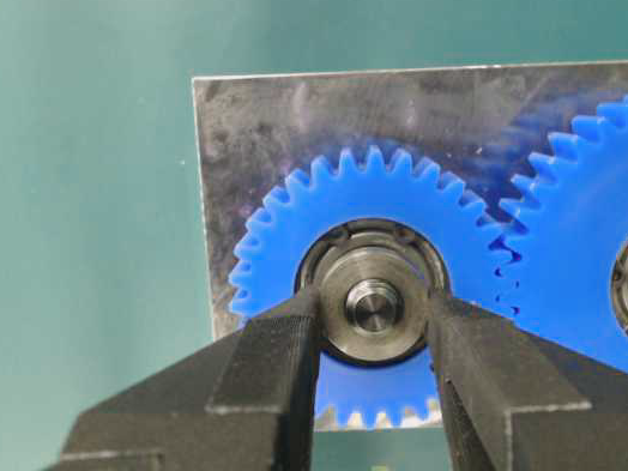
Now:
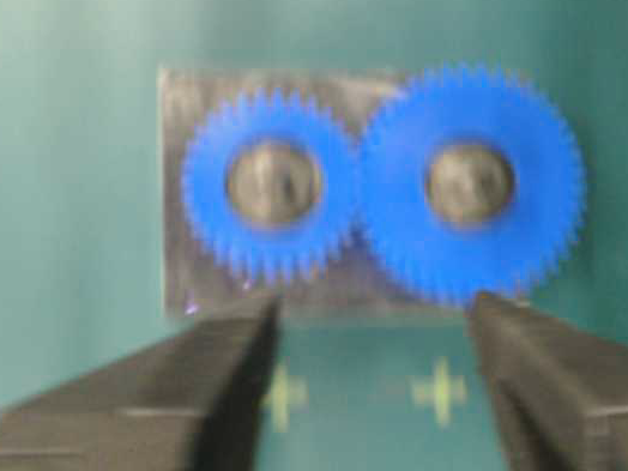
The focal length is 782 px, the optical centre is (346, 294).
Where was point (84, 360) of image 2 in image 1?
hidden
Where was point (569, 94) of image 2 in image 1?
out of view
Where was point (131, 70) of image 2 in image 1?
[154, 62]
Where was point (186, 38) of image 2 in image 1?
[231, 8]
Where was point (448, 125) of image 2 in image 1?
out of view
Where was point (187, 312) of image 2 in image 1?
hidden
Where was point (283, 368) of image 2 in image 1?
[385, 463]
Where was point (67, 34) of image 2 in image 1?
[58, 11]
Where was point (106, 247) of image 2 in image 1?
[140, 315]
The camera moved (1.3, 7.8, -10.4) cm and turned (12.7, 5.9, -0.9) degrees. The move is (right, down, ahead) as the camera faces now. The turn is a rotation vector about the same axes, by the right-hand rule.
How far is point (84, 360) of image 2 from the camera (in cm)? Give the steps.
Same point in image 1: hidden, so can't triangulate
Estimated depth ≈ 33.4 cm
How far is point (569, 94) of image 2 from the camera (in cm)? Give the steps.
Same point in image 1: out of view, so can't triangulate
Estimated depth ≈ 35.1 cm
